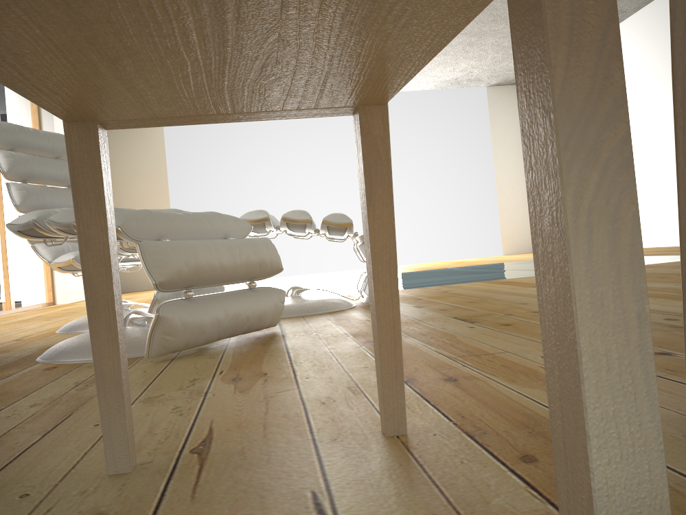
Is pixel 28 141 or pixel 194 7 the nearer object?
pixel 194 7

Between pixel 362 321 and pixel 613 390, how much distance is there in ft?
5.62

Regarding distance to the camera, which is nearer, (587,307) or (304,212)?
(587,307)

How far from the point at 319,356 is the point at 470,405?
58cm

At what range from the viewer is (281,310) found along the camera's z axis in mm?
1913

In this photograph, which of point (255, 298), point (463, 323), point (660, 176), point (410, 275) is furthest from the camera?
point (660, 176)

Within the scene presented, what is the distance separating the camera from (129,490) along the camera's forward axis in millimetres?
635

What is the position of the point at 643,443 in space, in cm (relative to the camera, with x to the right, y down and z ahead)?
(15, 9, 30)

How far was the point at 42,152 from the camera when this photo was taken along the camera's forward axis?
2934 millimetres

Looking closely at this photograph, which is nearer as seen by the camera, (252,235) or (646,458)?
(646,458)

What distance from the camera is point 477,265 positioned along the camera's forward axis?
19.4 feet

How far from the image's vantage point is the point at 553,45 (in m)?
0.29

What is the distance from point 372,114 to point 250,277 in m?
1.20

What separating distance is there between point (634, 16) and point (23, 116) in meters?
6.14

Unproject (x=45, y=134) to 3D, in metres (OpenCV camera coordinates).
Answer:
(-1.44, -0.60, 2.93)

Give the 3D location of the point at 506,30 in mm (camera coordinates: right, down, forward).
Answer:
(1747, -2426, 6429)

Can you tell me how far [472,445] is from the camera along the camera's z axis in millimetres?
674

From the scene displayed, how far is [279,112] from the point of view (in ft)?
2.24

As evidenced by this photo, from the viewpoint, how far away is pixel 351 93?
63 centimetres

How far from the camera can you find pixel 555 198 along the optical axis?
30 cm

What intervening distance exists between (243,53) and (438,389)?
64cm

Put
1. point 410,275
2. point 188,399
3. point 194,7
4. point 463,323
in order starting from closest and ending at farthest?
point 194,7 < point 188,399 < point 463,323 < point 410,275

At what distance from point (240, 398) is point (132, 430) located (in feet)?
1.04
